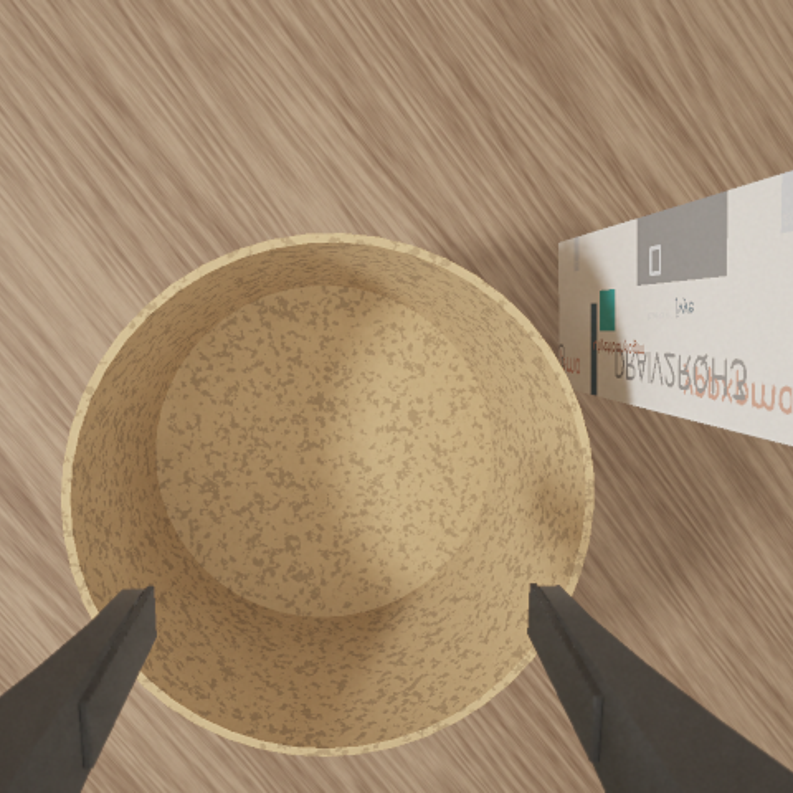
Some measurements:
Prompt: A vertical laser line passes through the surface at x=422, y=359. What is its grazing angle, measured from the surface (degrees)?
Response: 90

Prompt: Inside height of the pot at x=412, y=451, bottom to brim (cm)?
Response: 6.9

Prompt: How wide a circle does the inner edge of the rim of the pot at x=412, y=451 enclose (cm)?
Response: 12.6

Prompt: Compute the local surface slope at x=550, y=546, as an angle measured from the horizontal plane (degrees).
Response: 85

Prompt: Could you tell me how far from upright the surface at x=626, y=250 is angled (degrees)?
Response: 0

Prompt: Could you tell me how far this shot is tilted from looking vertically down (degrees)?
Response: 9

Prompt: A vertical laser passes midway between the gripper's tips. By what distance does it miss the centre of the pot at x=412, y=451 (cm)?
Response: 0.8

